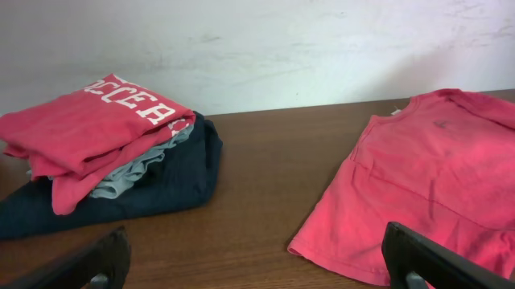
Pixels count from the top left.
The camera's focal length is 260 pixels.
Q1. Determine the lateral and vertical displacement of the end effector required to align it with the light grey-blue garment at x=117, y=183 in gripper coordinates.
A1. 17.1 cm left; 10.8 cm down

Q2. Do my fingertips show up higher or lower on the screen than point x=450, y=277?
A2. higher

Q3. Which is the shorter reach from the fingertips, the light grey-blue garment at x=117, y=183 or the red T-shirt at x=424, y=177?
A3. the light grey-blue garment

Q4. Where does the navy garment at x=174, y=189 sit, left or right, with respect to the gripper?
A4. left

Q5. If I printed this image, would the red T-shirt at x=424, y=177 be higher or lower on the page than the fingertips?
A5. higher

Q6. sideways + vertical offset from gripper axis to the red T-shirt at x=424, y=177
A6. 24.1 cm right; 13.6 cm down

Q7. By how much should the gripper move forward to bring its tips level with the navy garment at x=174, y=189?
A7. 20.5 cm

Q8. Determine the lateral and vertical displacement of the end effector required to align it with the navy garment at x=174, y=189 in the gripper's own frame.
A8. 10.8 cm left; 12.6 cm down

